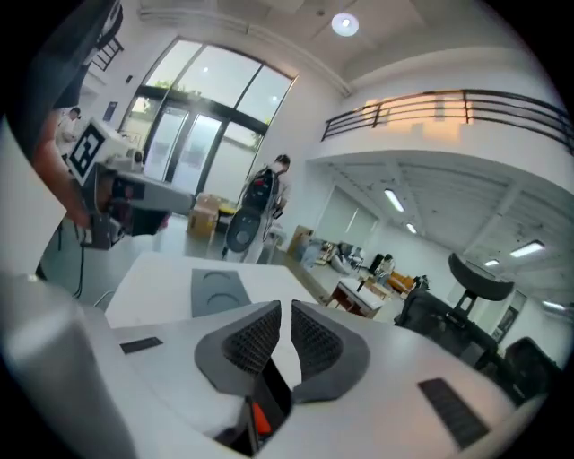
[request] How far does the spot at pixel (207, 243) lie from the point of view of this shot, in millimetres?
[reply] About 2460 millimetres.
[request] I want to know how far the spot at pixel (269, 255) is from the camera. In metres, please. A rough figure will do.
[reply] About 2.68 metres from the camera.
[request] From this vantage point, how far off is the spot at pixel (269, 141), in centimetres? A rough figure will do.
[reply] Maybe 288 centimetres.
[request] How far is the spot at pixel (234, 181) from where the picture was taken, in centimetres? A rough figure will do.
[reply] Looks like 315 centimetres.
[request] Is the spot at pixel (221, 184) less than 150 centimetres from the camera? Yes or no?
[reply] no
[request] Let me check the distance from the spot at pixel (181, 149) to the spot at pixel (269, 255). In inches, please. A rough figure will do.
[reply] About 125 inches.
